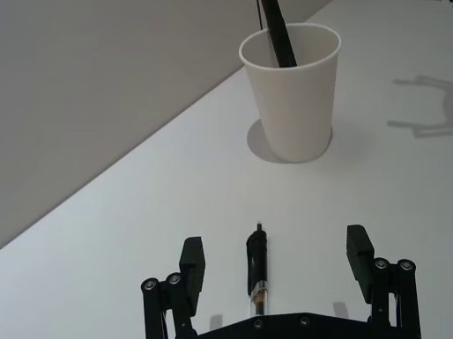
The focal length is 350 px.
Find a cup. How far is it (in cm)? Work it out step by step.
Location: (293, 97)
Opposite edges: (256, 104), (335, 79)
Span in the image = √((335 - 256)² + (104 - 79)²) = 83 px
Physical span ≈ 7.3 cm
Depth = focal length × physical span / span in the image = 350 × 7.3 / 83 = 30.8 cm
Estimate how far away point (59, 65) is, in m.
0.315
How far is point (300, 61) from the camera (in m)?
0.345
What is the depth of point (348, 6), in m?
0.667
